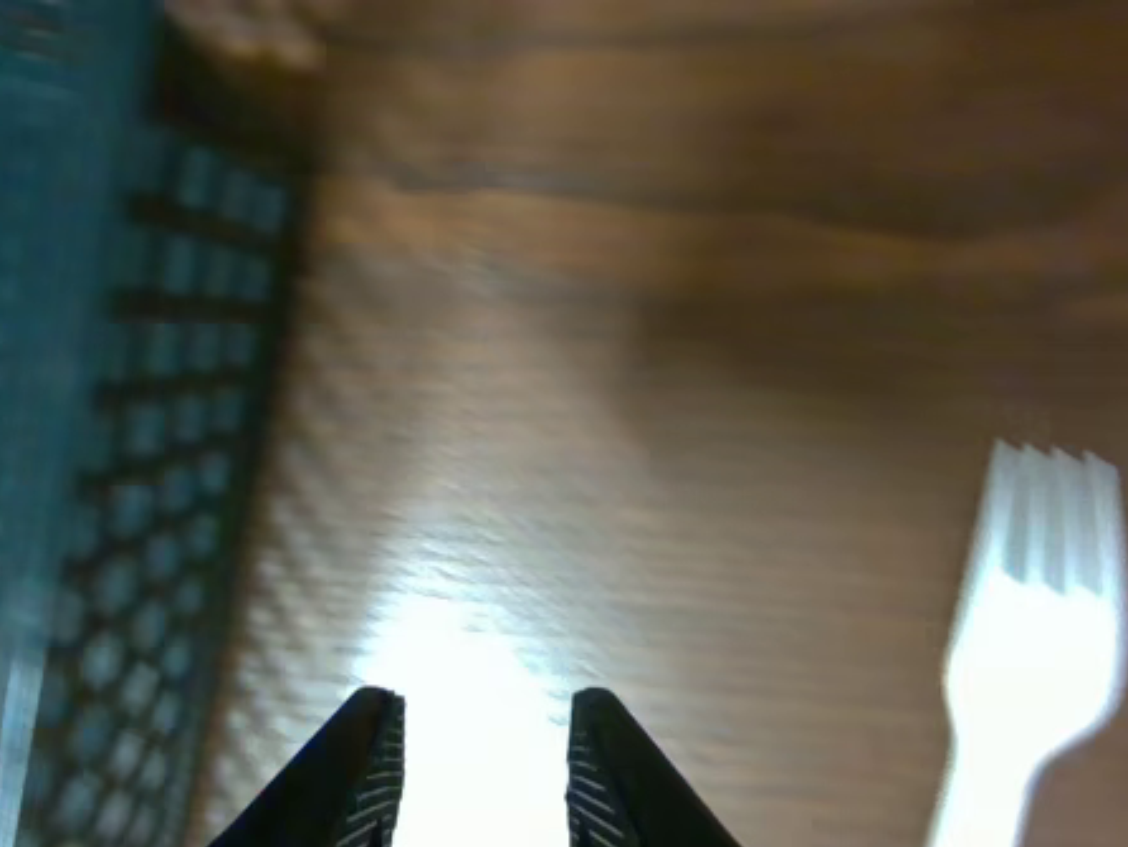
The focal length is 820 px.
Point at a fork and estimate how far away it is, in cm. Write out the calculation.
Position in the image: (1035, 671)
Endpoints: (944, 673), (1119, 699)
Apparent size = √((1119 − 944)² + (699 − 673)²) = 177 px
Actual size ≈ 3.1 cm
Distance from the camera = focal length × actual size / apparent size = 820 × 3.1 / 177 = 14.4 cm
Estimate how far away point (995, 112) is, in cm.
14.4
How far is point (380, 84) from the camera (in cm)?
16.2
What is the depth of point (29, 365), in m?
0.181
